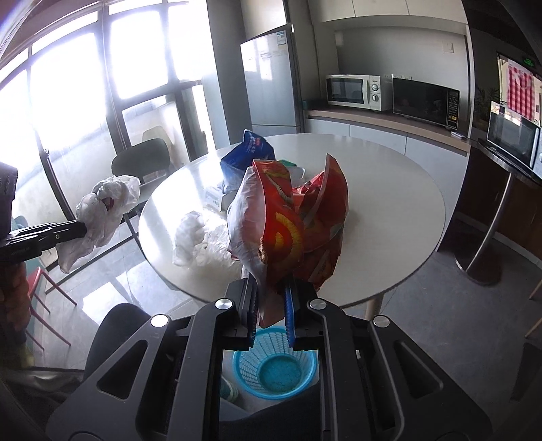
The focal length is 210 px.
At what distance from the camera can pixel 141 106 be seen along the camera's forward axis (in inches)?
63.12

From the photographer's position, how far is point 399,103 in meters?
0.958

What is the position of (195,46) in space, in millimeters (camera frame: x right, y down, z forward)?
(-751, -1684, 1479)

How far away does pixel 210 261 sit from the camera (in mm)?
291

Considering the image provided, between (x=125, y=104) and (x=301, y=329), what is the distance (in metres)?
2.192

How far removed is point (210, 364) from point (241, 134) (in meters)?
2.010

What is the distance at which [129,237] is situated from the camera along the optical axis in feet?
5.417

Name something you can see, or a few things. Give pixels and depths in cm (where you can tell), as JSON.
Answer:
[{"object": "round white tabletop", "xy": [390, 190], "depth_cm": 40.0}, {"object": "blue mesh plastic wastebasket", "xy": [273, 370]}, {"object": "red foil snack wrapper", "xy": [288, 220], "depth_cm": 10.0}]

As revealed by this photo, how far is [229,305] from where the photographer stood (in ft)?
0.262

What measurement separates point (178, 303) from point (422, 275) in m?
1.439

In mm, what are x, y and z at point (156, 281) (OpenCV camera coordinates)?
(-770, 449, 1205)

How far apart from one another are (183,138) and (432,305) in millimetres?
2571

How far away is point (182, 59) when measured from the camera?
60.53 inches

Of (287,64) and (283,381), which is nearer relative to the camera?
(283,381)

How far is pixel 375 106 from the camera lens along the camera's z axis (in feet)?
3.589

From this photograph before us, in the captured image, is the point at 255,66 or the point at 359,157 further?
the point at 255,66

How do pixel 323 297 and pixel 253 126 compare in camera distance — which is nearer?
pixel 323 297

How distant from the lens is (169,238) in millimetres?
357
